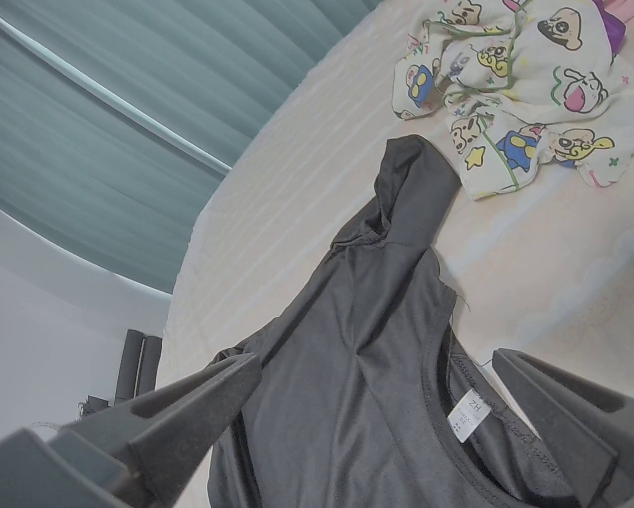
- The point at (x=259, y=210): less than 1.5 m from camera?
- yes
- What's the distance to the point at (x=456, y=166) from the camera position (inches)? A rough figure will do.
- 8 in
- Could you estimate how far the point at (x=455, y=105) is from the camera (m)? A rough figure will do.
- 0.22 m
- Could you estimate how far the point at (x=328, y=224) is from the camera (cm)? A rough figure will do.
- 35 cm
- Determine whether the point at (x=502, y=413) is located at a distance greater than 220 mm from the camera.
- no
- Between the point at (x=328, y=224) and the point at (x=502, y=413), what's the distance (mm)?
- 294 mm
